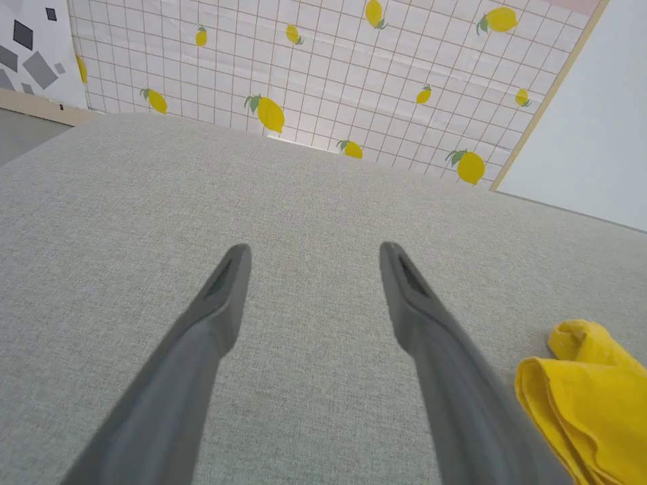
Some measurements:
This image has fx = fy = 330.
<question>depth of point [71, 343]
Answer in millimeters.</question>
<answer>178 millimeters</answer>
<question>what's the real distance the garment @ [621, 397] to the lemon-print panel @ [344, 73]
Answer in millimeters.</question>
<answer>820 millimeters</answer>
<question>Let me know the depth of the lemon-print panel @ [344, 73]. Answer in millimeters.</question>
<answer>817 millimeters</answer>
<question>Does the camera see point [306, 217] at a greater distance than the garment @ [621, 397]? True or false?</question>
<answer>True</answer>
